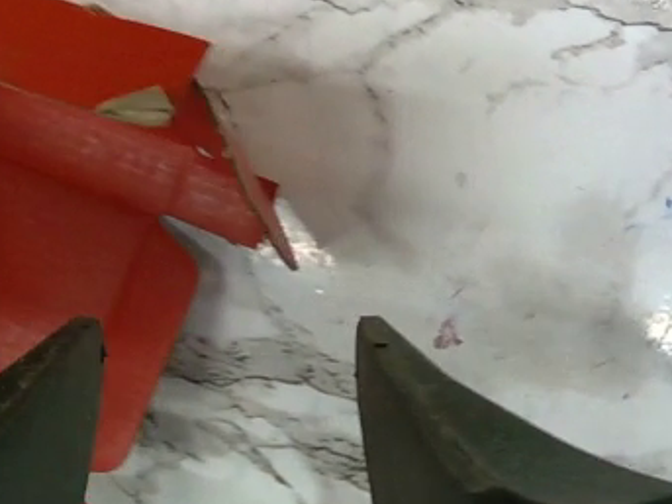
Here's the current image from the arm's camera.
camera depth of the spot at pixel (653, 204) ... 0.19 meters
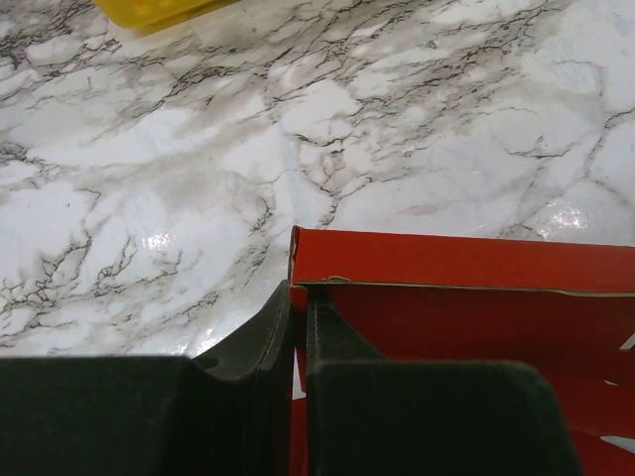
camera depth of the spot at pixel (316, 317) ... 0.11 meters
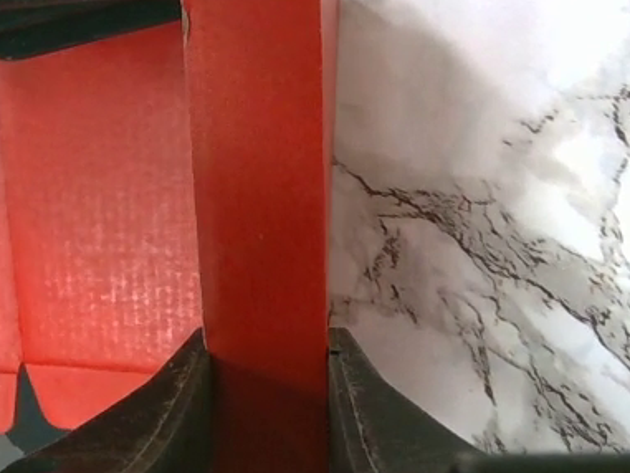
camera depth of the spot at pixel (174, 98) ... 0.18 meters
